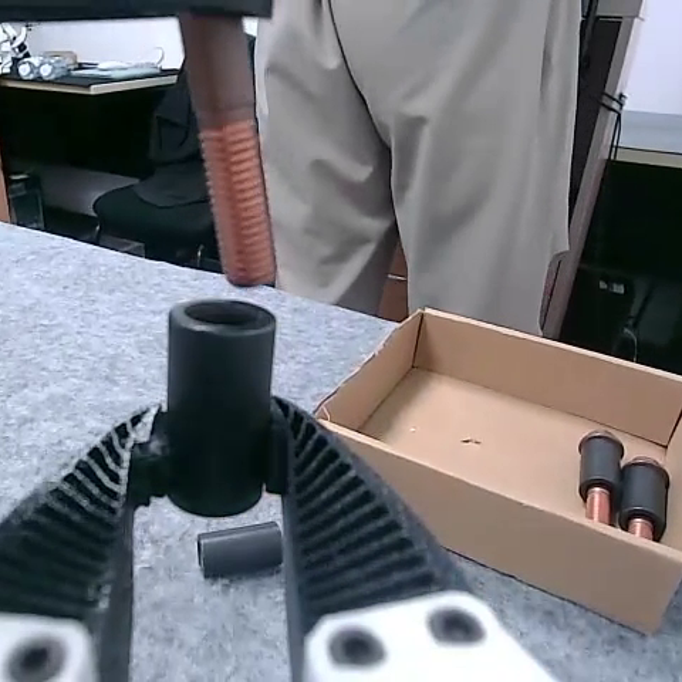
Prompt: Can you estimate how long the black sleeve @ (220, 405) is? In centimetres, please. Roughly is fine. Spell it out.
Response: Four centimetres.

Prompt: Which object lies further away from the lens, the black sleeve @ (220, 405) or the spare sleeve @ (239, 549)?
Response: The spare sleeve.

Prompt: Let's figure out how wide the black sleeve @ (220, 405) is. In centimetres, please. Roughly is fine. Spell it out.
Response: Two centimetres.

